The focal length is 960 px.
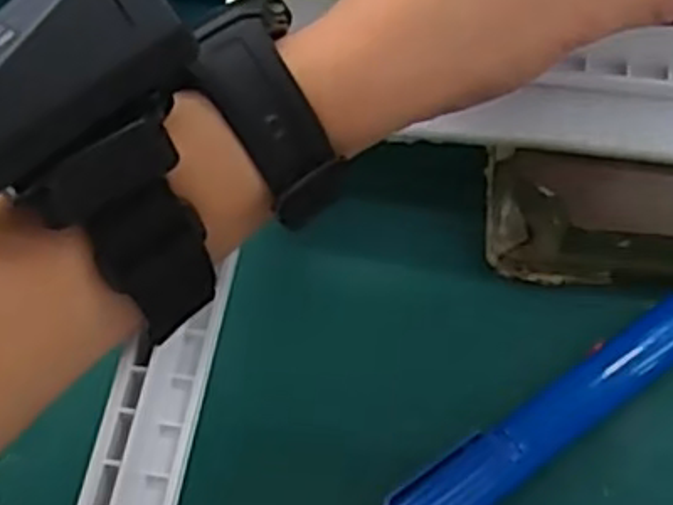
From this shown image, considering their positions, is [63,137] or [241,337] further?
[241,337]

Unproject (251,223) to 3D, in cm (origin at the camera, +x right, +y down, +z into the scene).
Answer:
(-2.3, -0.8, 26.3)

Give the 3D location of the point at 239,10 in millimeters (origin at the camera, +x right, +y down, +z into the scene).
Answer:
(-26, -64, 253)

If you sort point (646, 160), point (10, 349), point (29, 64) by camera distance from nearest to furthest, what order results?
point (29, 64), point (10, 349), point (646, 160)

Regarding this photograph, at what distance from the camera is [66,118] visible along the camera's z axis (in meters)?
0.213

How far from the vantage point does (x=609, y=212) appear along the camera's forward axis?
1.088ft

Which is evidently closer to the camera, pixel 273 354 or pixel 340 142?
pixel 340 142

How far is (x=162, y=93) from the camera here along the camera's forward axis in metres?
0.230

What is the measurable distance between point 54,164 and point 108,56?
0.027 metres

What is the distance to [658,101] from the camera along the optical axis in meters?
0.339

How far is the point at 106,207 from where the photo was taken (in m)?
0.231

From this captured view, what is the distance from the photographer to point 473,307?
353 mm

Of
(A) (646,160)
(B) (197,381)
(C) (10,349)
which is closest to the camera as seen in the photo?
(C) (10,349)

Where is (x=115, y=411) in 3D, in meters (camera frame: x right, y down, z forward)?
(-0.062, 0.045, 0.277)

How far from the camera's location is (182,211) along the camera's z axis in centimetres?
24.5

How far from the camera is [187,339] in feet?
1.011

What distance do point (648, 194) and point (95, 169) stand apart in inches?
7.78

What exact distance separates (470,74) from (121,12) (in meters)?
0.099

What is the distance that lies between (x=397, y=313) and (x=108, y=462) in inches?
4.84

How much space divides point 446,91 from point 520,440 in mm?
122

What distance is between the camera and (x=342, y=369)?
345 mm

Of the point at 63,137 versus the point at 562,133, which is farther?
the point at 562,133

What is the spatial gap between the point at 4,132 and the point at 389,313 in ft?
0.588
